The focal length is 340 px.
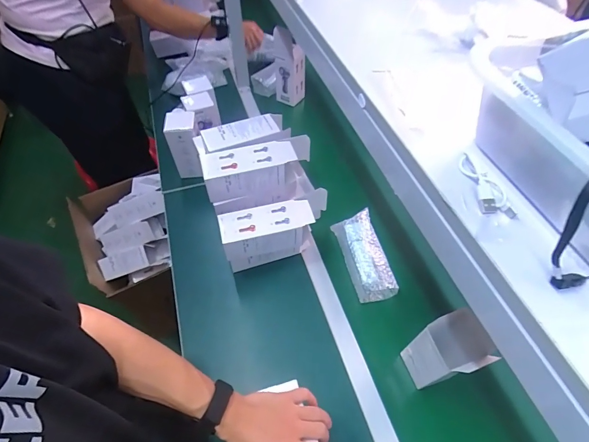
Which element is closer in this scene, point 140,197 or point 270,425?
point 270,425

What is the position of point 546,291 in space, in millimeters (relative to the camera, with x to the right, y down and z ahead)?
(189, 53, 257)

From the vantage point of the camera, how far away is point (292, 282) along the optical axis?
78.8cm

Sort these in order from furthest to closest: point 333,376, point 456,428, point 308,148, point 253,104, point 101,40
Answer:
point 253,104, point 101,40, point 308,148, point 333,376, point 456,428

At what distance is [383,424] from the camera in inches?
24.87

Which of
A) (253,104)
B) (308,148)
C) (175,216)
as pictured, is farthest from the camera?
(253,104)

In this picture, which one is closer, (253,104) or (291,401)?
(291,401)

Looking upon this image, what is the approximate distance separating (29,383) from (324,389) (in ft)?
1.753

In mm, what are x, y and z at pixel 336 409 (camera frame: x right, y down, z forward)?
(80, 357, 648)

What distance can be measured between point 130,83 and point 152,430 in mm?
1252

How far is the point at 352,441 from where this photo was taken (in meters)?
0.622

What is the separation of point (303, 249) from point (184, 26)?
0.771 metres

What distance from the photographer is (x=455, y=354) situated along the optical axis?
601 mm

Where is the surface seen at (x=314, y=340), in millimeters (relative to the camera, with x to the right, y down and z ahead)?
(42, 249, 713)

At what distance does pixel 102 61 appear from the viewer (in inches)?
39.98

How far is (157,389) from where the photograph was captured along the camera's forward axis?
404mm

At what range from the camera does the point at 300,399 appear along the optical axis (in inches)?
18.81

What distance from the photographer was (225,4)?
108.4 centimetres

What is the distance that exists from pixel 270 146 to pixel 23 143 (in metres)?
1.788

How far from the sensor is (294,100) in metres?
1.181

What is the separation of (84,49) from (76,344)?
0.970 metres

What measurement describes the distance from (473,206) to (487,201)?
0.039 feet
